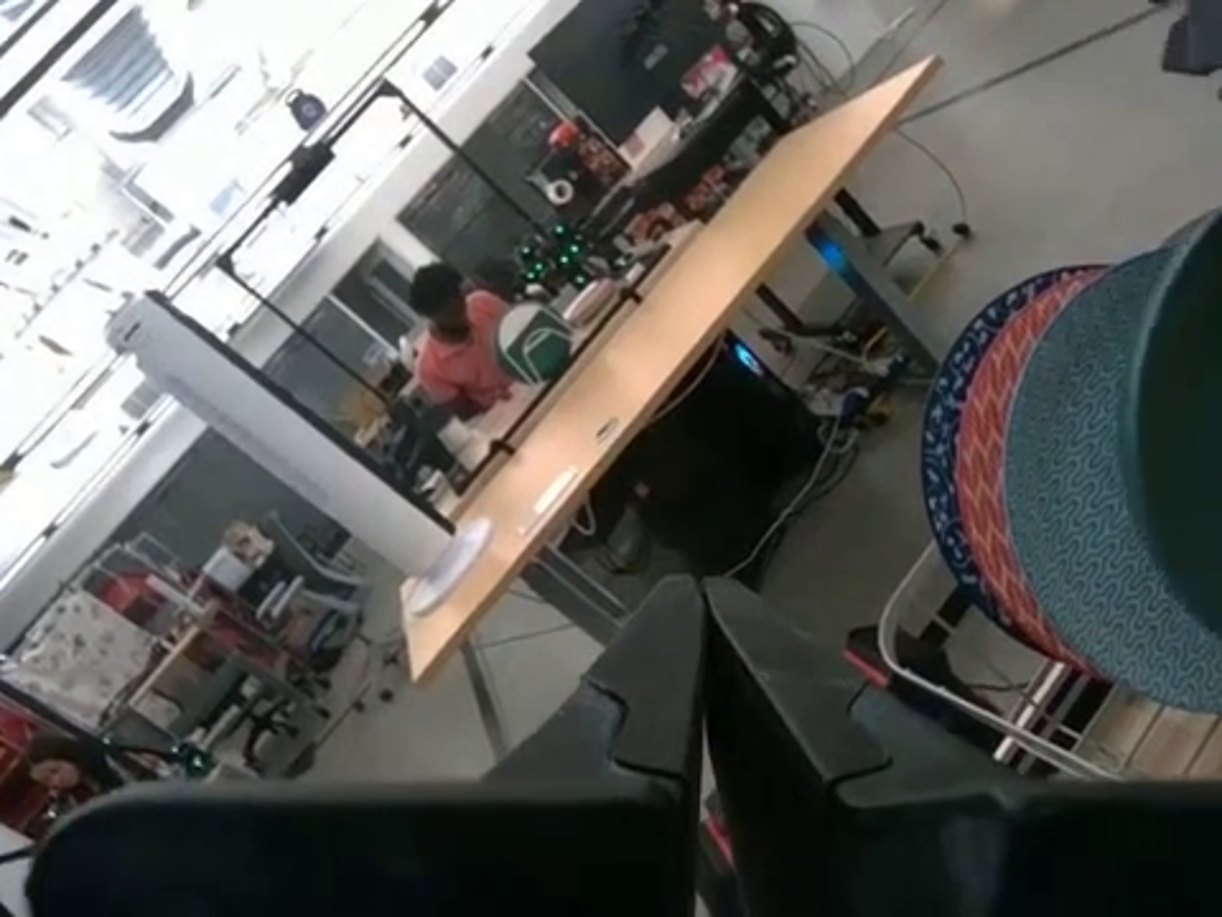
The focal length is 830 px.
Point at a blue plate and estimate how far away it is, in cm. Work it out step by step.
Location: (1113, 612)
Opposite edges: (1062, 313), (1199, 710)
Size in pixels = √((1199 − 1062)² + (710 − 313)²) = 420 px
Real size ≈ 18.5 cm
Depth = focal length × real size ÷ size in pixels = 830 × 18.5 ÷ 420 = 36.6 cm
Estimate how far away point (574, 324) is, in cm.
259.6
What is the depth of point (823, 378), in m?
2.83
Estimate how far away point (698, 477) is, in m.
2.38
